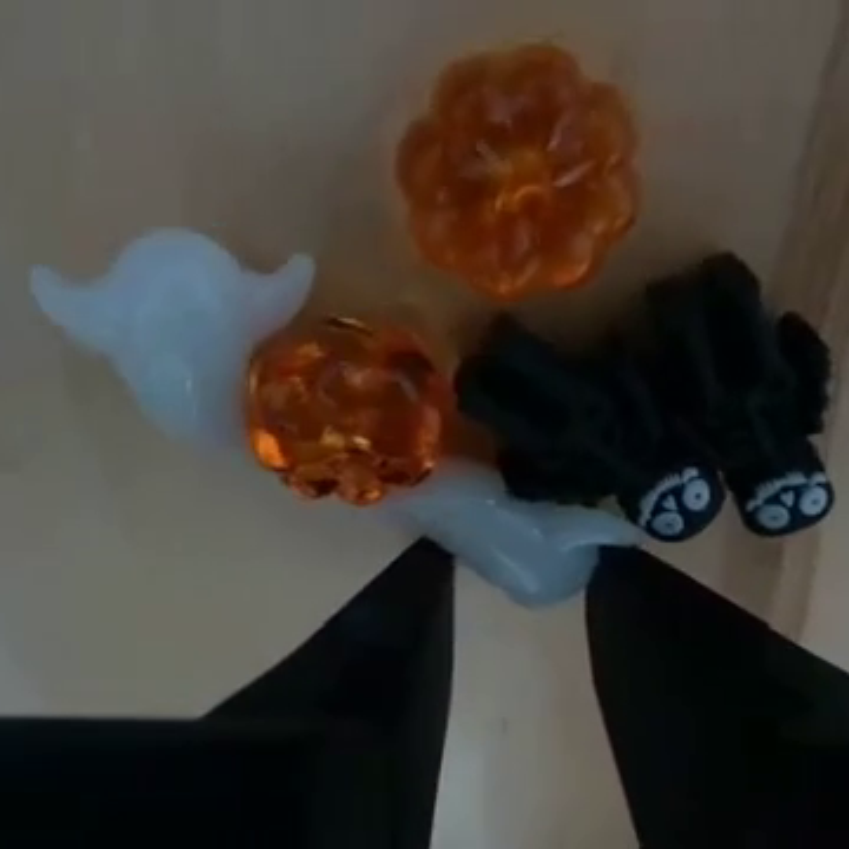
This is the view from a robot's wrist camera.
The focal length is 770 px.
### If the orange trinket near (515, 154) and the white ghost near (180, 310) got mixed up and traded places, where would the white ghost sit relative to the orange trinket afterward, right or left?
right

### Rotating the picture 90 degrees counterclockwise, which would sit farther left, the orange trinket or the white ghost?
the orange trinket

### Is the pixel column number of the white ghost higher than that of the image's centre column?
no

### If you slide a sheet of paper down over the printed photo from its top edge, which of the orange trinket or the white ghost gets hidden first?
the orange trinket

